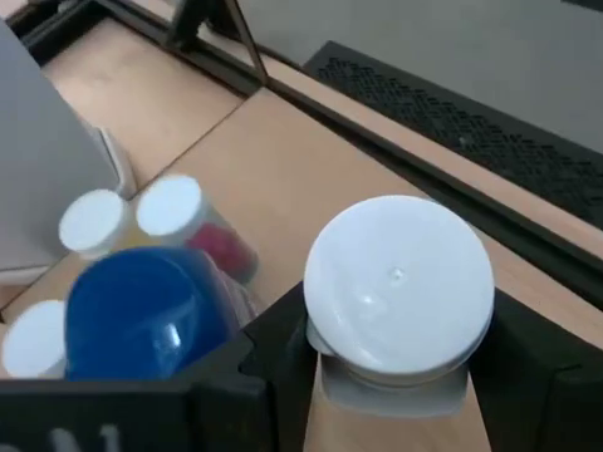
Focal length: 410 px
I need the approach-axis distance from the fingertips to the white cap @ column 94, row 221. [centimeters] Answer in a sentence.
For the fingertips to be even with the white cap @ column 94, row 221, the arm must advance 5 cm.
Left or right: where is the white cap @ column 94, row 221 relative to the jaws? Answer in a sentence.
To center on the white cap @ column 94, row 221, the arm must translate left.
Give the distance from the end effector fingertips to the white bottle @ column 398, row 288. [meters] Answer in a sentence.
The separation between the fingertips and the white bottle @ column 398, row 288 measures 0.03 m.
